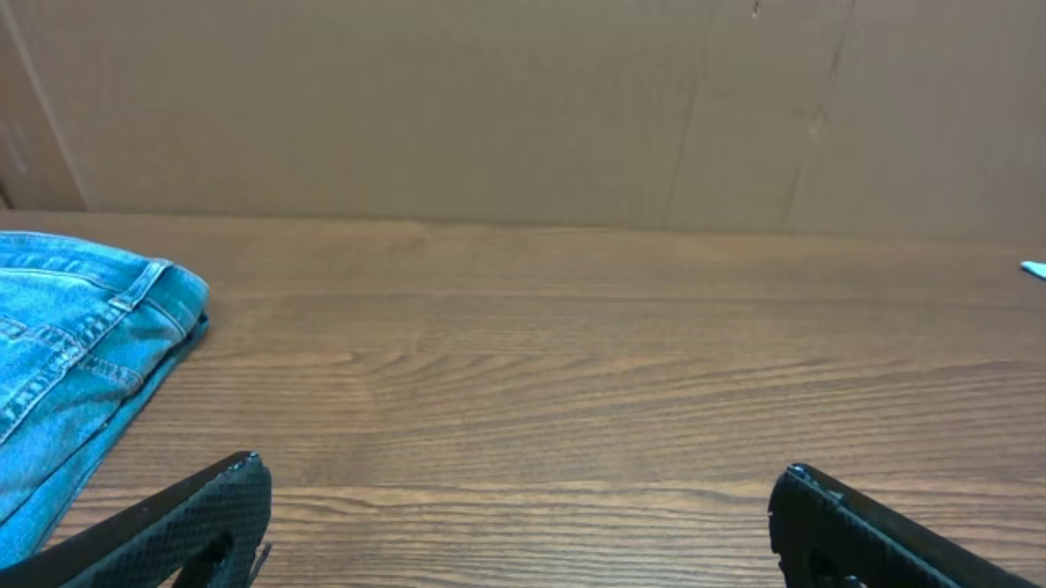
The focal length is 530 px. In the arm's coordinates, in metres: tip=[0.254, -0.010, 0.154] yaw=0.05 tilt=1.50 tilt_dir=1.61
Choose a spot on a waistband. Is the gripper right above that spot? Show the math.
Waistband: pixel (41, 252)
Spot straight below the gripper: below the picture
Gap right in the picture ≈ -0.310 m
Gap up in the picture ≈ 0.246 m
Picture right, in the arm's axes = (cos(yaw), sin(yaw)) = (cos(0.05), sin(0.05)) = (0.999, 0.050)
Picture up, in the arm's axes = (-sin(yaw), cos(yaw)) = (-0.050, 0.999)
Move = gap right × picture right + gap up × picture up = -0.310 × (0.999, 0.050) + 0.246 × (-0.050, 0.999) = (-0.322, 0.230) m
Goal = tip + move = (0.254, -0.010) + (-0.322, 0.230) = (-0.068, 0.220) m
Length of the move = √((-0.322)² + 0.230²) = 0.396 m
Lined up (within 0.02 m)? 0.396 ≥ 0.02, so no
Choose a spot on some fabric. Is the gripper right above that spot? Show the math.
Fabric: pixel (103, 319)
Spot straight below the gripper: below the picture
Gap right in the picture ≈ -0.244 m
Gap up in the picture ≈ 0.199 m
Picture right, in the arm's axes = (cos(yaw), sin(yaw)) = (cos(0.05), sin(0.05)) = (0.999, 0.050)
Picture up, in the arm's axes = (-sin(yaw), cos(yaw)) = (-0.050, 0.999)
Move = gap right × picture right + gap up × picture up = -0.244 × (0.999, 0.050) + 0.199 × (-0.050, 0.999) = (-0.254, 0.187) m
Goal = tip + move = (0.254, -0.010) + (-0.254, 0.187) = (0.000, 0.177) m
Length of the move = √((-0.254)² + 0.187²) = 0.315 m
Lined up (within 0.02 m)? 0.315 ≥ 0.02, so no
